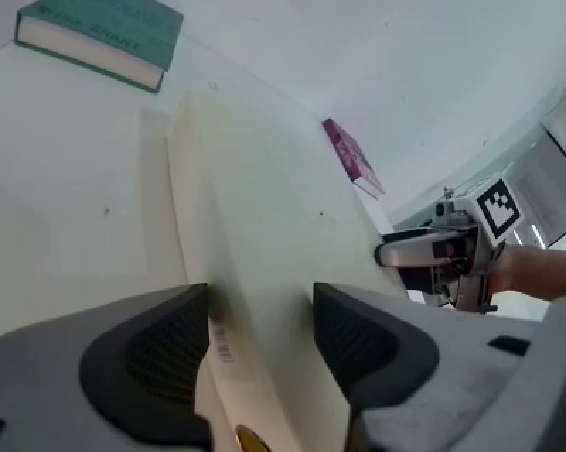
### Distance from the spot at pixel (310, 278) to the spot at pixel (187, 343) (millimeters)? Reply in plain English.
Straight line: 71 mm.

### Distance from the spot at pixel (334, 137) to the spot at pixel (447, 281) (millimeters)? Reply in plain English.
Straight line: 480 mm.

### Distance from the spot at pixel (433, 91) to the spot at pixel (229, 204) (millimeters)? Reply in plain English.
Straight line: 885 mm.

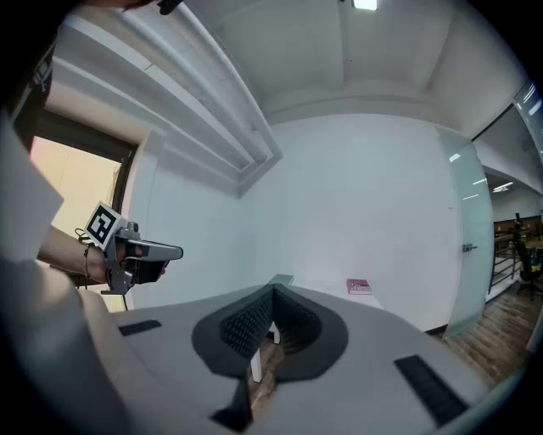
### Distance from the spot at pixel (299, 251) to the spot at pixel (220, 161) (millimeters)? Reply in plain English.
Straight line: 1193 mm.

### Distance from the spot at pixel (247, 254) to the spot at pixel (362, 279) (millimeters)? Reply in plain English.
Straight line: 1156 mm.

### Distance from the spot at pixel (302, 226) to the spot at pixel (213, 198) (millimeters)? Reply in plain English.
Straight line: 875 mm.

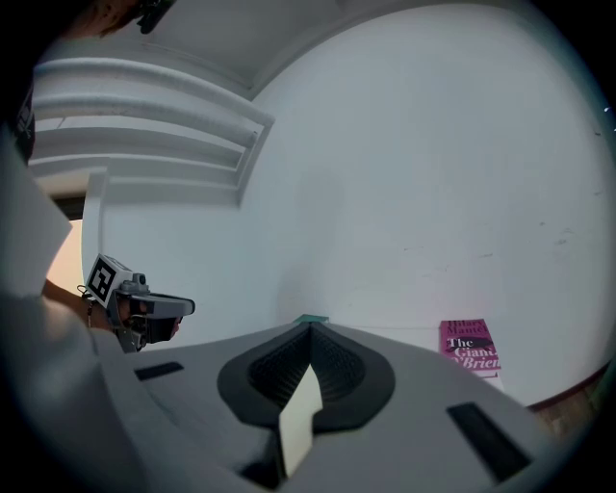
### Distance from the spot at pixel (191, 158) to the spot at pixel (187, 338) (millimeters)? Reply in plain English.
Straight line: 1230 mm.

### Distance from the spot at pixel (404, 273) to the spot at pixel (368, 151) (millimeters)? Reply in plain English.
Straight line: 492 mm.

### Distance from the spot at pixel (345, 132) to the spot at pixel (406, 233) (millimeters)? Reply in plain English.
Straight line: 499 mm.

